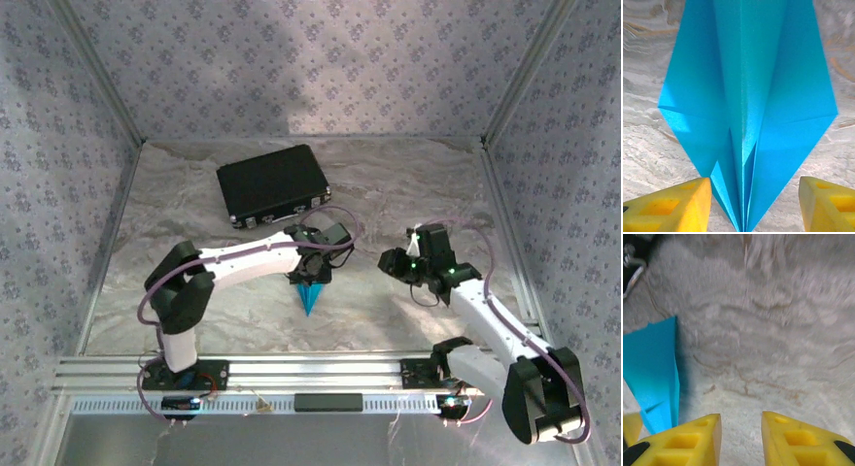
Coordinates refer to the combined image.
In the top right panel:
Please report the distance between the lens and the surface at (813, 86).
Approx. 12.2 centimetres.
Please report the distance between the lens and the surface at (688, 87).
Approx. 11.4 centimetres.
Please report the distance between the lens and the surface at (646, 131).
Approx. 14.9 centimetres.
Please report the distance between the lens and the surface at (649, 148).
Approx. 15.2 centimetres.
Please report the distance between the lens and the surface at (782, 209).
Approx. 15.6 centimetres.
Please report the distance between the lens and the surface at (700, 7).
Approx. 11.1 centimetres.
